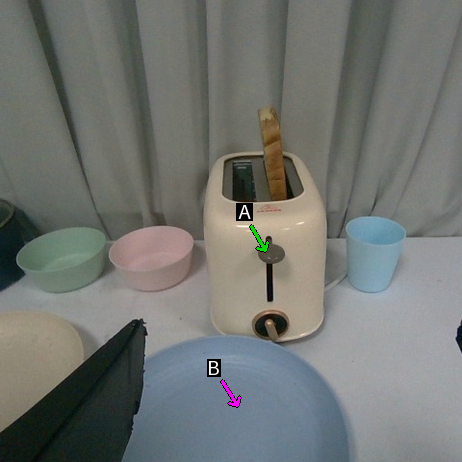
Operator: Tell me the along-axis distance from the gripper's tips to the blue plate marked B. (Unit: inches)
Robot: 6.2
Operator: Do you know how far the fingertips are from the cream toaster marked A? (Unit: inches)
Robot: 10.0
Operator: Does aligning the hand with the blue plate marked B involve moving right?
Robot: no
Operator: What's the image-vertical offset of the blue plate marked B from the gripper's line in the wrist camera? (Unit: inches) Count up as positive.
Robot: -10.0
